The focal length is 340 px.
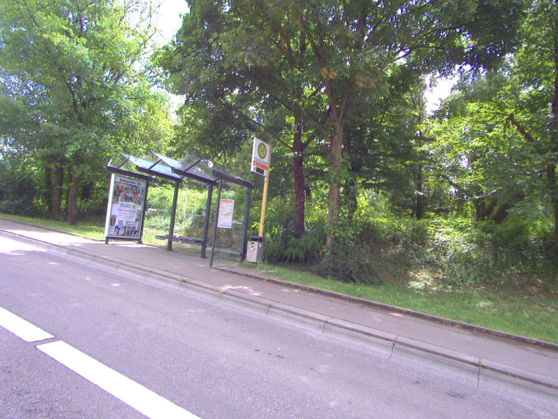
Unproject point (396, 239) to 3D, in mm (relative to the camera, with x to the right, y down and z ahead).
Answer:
(4638, 1118, 13597)

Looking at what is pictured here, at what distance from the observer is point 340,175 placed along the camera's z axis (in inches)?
382

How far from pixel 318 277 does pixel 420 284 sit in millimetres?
3254

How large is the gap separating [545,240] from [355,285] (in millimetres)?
7637

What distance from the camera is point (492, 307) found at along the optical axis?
839 centimetres

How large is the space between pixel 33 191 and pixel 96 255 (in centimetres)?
1401

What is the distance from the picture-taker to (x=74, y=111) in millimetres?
16052

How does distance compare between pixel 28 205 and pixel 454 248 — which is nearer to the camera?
pixel 454 248

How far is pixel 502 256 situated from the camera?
1140 cm

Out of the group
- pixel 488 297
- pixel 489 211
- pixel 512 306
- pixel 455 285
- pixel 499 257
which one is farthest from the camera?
pixel 489 211

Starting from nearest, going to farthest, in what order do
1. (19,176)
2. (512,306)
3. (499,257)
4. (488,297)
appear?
(512,306) < (488,297) < (499,257) < (19,176)

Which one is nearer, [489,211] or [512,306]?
[512,306]

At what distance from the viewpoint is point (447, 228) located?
47.6 feet

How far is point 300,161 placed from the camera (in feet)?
44.5

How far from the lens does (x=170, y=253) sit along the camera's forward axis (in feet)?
35.2

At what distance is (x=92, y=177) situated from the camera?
1591 cm

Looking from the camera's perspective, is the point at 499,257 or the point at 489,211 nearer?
the point at 499,257

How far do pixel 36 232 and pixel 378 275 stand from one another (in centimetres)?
1132

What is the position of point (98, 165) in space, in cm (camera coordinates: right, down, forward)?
(-851, -199, 1624)

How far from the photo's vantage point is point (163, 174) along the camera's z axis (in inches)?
434

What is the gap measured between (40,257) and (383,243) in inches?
434

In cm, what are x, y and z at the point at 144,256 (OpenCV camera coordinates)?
(-361, 122, 917)

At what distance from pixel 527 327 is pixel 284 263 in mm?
7393
